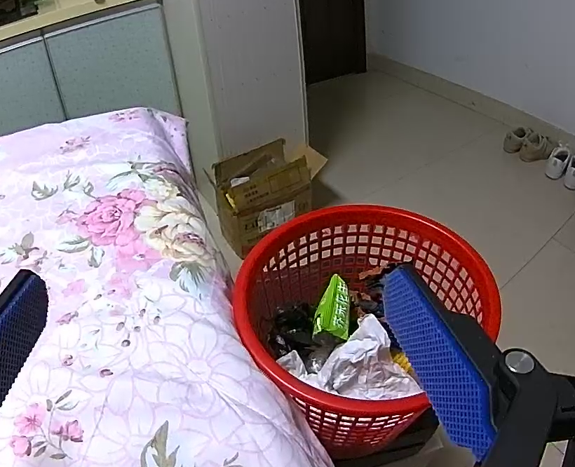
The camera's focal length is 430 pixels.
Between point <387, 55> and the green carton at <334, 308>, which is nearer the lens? The green carton at <334, 308>
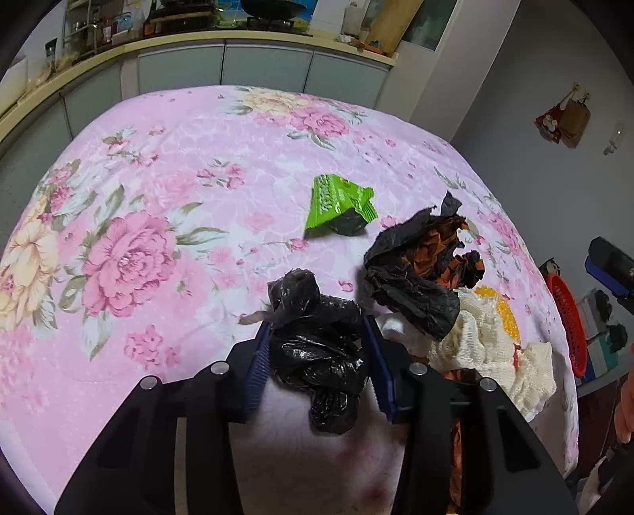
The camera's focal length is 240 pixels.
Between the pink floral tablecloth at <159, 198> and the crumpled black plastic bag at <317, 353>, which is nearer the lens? The crumpled black plastic bag
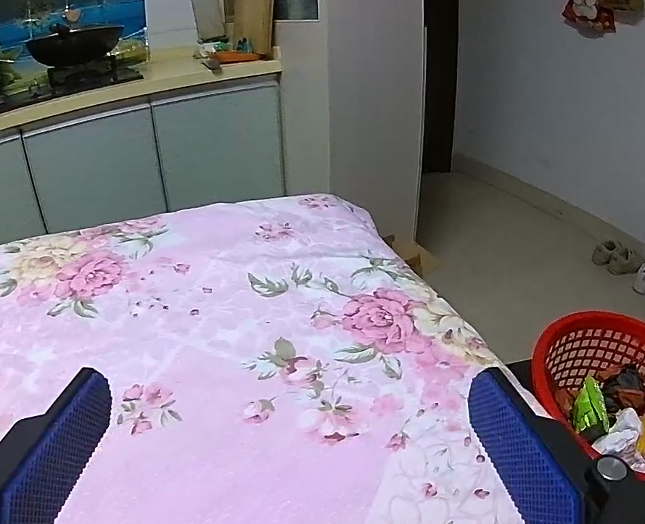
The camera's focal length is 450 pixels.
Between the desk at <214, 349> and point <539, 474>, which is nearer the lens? Point <539, 474>
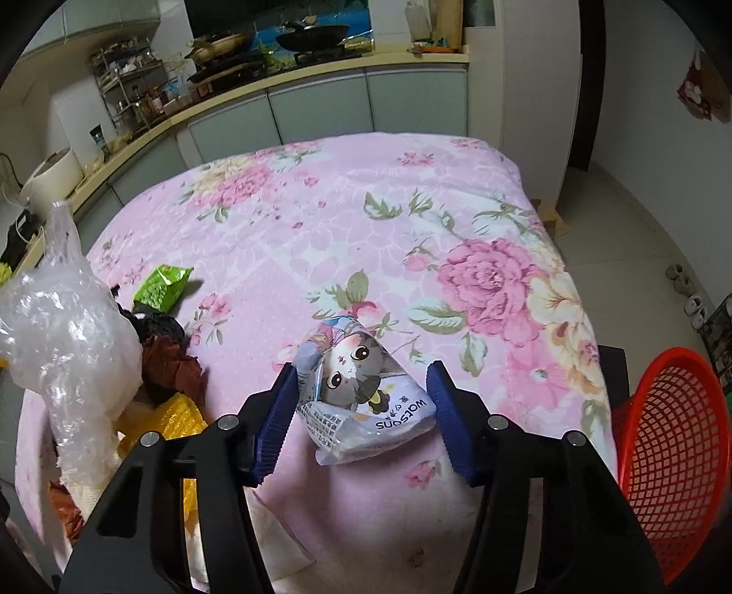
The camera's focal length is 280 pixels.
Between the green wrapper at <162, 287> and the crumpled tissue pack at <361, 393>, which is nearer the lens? The crumpled tissue pack
